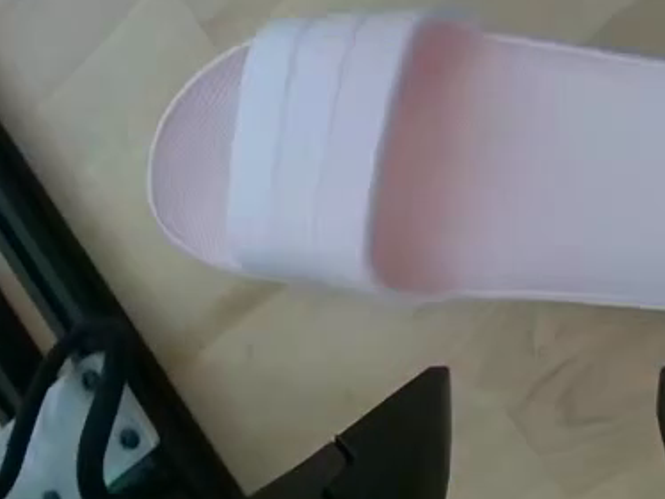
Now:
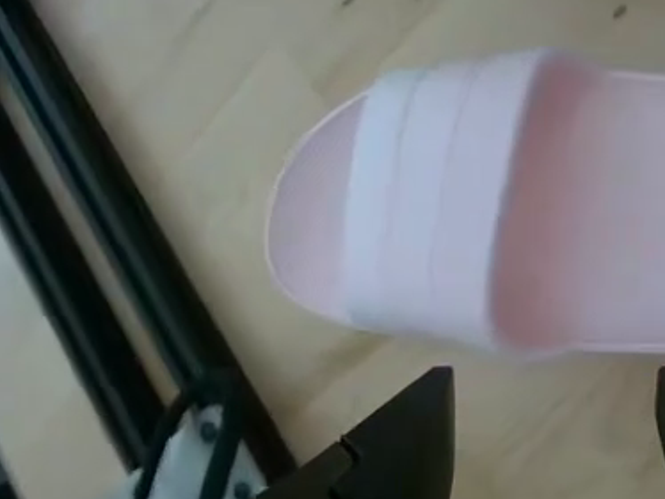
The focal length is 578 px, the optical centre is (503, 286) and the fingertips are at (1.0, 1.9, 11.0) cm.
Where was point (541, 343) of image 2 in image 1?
[426, 290]
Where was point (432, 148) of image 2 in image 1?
[317, 99]
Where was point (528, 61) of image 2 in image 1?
[409, 20]
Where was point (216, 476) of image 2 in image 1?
[99, 423]
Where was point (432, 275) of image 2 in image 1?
[319, 224]
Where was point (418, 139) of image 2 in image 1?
[303, 90]
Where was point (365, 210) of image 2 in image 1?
[251, 158]
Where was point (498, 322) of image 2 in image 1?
[381, 268]
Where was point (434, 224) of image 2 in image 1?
[319, 174]
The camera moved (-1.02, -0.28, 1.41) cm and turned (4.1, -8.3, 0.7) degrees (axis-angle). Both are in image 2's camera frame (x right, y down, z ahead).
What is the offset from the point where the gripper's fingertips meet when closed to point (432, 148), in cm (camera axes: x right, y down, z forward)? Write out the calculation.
Match in image 1: (317, 99)
Lens distortion: small, but the shift is too small to rely on once the turn is undone
Depth ≈ 16.7 cm
Right of the camera = (x − centre x) × depth ÷ focal length = (432 − 503) × 16.7 ÷ 578 = -2.1 cm
Down from the camera = (y − centre y) × depth ÷ focal length = (148 − 286) × 16.7 ÷ 578 = -4.0 cm
Offset = (right, down, depth) − fingertips = (-2.1, -4.0, 16.7) − (1.0, 1.9, 11.0) = (-3.1, -5.9, 5.7) cm
Would the fingertips close on that exact spot? no
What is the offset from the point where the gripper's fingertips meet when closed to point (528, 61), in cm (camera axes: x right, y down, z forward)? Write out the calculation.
Match in image 1: (409, 20)
Lens distortion: small
With the camera's turn undone = (409, 20) rotated by (-4.1, 8.3, -0.7) degrees = (492, 72)
Shift in x = 492 − 528 = -36 px
Pixels from centre = 492 − 503 = -11 px
Depth = (focal length × move right − pixels from centre × move ahead) ÷ shift = (578 × (-1.02) − (-11) × 1.41) ÷ (-36) = (-589.56 − (-15.51)) ÷ (-36) = -574.05 ÷ (-36) = 15.9 cm
Right of the camera = (x − centre x) × depth ÷ focal length = (528 − 503) × 15.9 ÷ 578 = 0.7 cm
Down from the camera = (y − centre y) × depth ÷ focal length = (61 − 286) × 15.9 ÷ 578 = -6.2 cm
Offset = (right, down, depth) − fingertips = (0.7, -6.2, 15.9) − (1.0, 1.9, 11.0) = (-0.3, -8.1, 4.9) cm
Would the fingertips close on that exact spot? no
